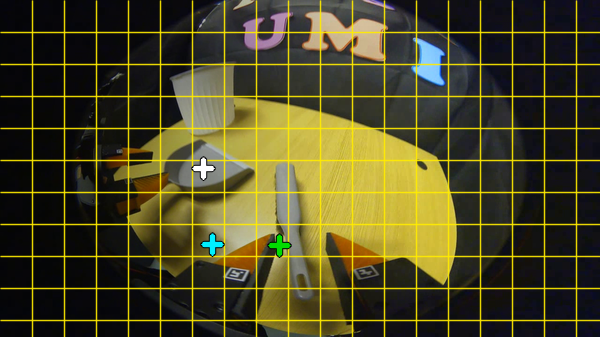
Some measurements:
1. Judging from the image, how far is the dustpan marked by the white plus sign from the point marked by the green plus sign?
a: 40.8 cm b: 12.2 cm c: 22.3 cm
c
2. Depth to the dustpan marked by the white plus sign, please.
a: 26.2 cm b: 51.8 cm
a
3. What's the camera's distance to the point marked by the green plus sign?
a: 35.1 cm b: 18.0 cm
b
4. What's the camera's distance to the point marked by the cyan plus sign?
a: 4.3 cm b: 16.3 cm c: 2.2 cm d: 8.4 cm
b
